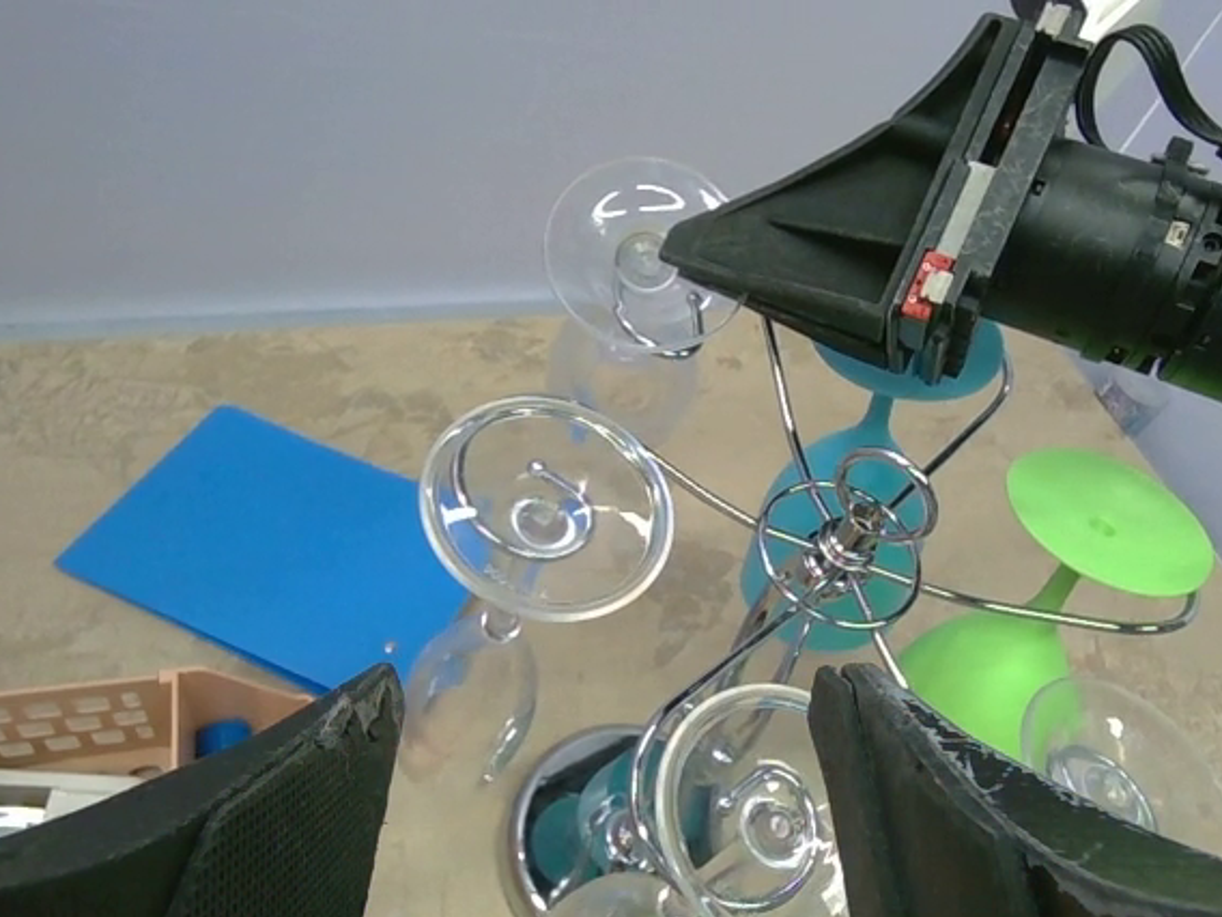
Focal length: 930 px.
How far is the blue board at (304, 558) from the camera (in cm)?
61.6
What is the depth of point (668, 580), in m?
0.671
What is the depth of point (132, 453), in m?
0.610
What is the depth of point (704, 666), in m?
0.639
